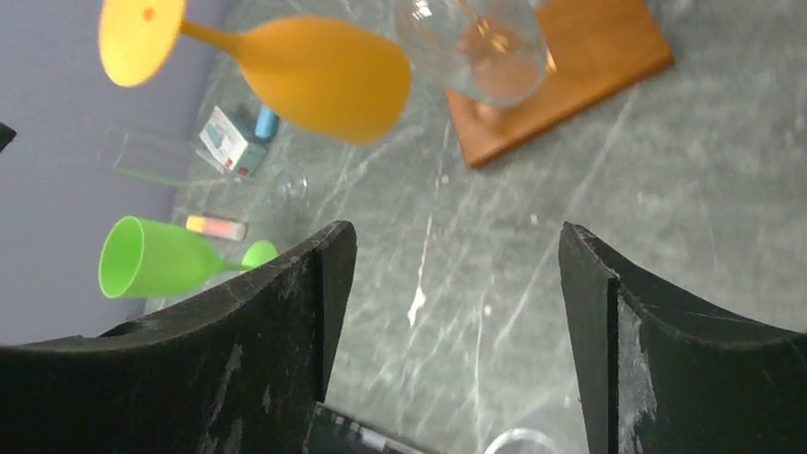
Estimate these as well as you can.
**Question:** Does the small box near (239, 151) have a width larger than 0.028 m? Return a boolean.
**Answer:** True

